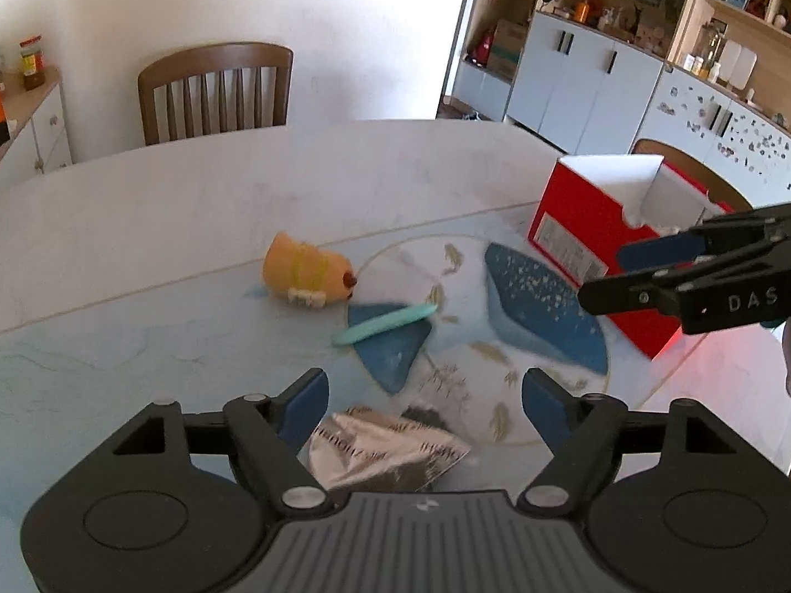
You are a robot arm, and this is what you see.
If the image were displayed upside down on a monitor, which of the yellow plush toy or the crumpled silver wrapper would a viewer see further down the screen? -> The yellow plush toy.
If pixel size alone were used to judge real size, would that method overestimate or underestimate the crumpled silver wrapper relative to the yellow plush toy? -> Overestimate.
Were the photo printed and hung upside down on a wall, which of the yellow plush toy or the crumpled silver wrapper would be seen nearer the ceiling? -> The crumpled silver wrapper.
A robot reported the crumpled silver wrapper as the less distant object compared with the yellow plush toy. Was that report accurate? -> Yes.
